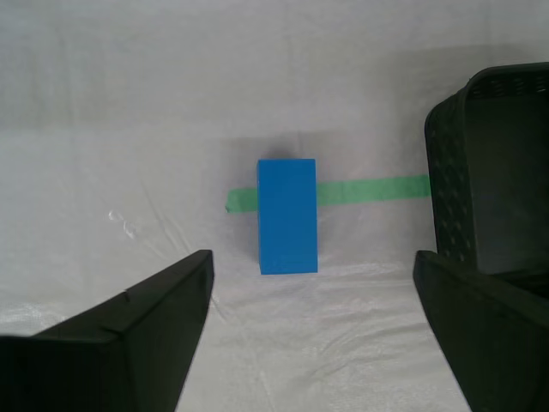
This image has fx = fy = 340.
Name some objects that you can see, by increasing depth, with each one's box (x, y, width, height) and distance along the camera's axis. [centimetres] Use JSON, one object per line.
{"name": "blue rectangular box", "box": [257, 159, 61, 116], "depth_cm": 23.3}
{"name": "green tape strip", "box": [226, 175, 205, 38], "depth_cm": 26.8}
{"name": "black plastic basket", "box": [425, 64, 124, 210], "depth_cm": 28.8}

